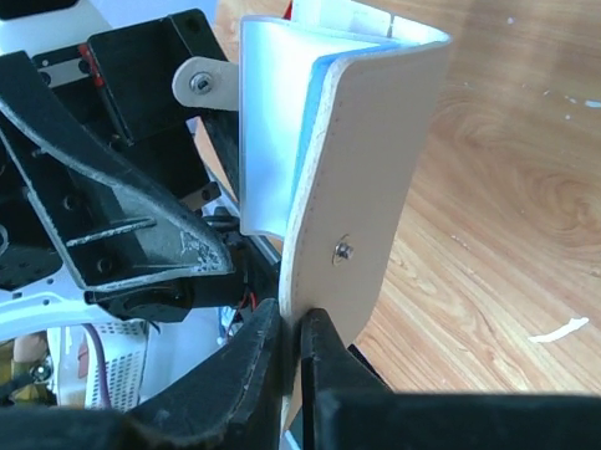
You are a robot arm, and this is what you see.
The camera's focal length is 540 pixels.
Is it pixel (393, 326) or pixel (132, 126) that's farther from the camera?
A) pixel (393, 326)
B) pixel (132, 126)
A
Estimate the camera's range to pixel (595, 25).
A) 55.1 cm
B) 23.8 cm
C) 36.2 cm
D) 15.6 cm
B
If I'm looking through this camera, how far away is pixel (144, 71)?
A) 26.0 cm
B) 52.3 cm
A
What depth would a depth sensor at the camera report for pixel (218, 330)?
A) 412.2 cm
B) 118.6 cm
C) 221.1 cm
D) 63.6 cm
D
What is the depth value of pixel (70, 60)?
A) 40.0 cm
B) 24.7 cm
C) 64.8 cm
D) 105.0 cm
B
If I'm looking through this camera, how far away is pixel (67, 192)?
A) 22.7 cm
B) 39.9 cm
A
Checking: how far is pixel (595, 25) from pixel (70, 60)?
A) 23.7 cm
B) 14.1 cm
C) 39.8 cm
A
